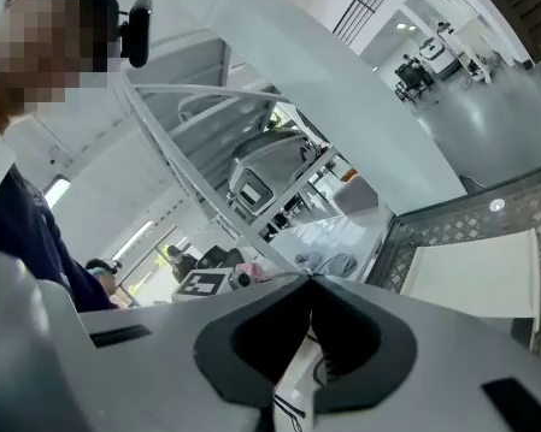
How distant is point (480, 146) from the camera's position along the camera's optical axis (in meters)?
0.715

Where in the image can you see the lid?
(476, 274)

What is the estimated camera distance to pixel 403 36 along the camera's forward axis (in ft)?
9.252

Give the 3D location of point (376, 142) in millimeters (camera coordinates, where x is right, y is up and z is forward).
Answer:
(324, 223, 466)

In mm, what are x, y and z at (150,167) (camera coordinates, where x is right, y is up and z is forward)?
(-1970, 689, 2734)

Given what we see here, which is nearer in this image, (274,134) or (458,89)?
(274,134)

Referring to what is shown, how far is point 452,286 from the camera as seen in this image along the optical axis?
21.4 cm

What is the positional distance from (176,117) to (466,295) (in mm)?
1416

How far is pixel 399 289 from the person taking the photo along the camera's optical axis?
39.9 centimetres

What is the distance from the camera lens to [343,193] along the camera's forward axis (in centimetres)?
103.4

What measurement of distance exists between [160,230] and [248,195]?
4.825m

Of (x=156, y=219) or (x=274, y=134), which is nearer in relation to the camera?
(x=274, y=134)

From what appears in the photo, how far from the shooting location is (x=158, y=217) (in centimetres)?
438.3

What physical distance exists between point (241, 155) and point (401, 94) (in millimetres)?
5296

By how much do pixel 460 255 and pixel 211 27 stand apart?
113.8cm

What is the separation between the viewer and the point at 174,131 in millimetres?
550

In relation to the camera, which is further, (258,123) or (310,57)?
(258,123)

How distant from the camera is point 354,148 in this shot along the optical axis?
545 mm
